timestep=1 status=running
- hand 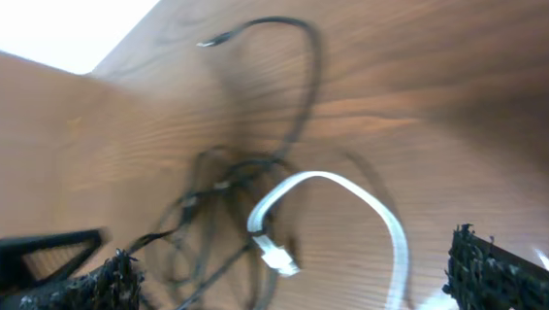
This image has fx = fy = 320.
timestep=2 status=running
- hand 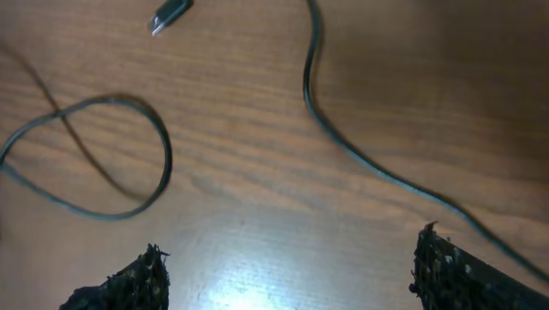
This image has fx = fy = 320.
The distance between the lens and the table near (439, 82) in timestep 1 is 201 mm.
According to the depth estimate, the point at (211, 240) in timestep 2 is 248 mm from the camera.
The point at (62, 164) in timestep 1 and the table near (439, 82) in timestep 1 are 966 mm apart.
